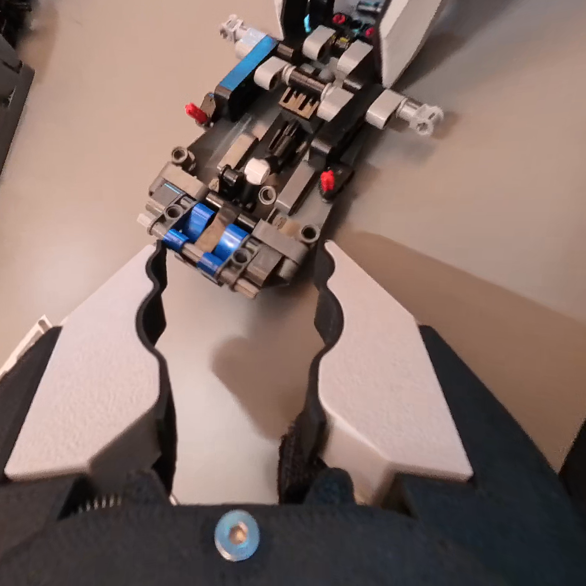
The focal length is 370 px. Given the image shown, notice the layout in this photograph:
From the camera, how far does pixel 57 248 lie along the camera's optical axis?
19.2 cm

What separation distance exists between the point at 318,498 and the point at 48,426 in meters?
0.05

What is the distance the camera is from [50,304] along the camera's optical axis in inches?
7.49

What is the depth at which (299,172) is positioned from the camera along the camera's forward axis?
0.15 metres

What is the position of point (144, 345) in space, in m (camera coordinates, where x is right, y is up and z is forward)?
(-0.035, -0.012, 0.081)

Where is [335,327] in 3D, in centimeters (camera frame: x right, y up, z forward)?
(1.0, -0.9, 9.6)

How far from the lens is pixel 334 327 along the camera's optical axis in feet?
0.32

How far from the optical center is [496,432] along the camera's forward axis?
0.07m

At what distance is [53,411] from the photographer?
0.213ft

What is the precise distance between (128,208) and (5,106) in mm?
113

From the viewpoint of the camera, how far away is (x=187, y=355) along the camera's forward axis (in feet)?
0.56

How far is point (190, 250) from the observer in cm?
13.4

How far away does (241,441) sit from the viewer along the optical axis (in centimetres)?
16.3

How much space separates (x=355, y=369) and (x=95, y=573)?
0.06 metres

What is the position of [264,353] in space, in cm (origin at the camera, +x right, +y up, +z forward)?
(-1.4, -2.7, 16.4)
